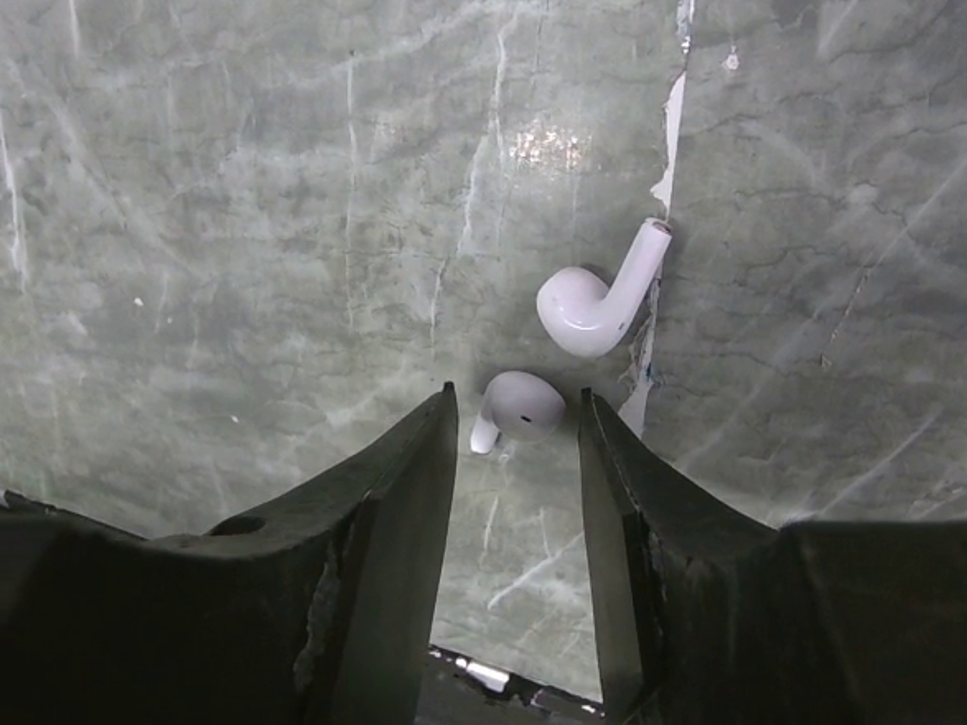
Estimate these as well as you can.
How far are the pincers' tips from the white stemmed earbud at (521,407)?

0.3 cm

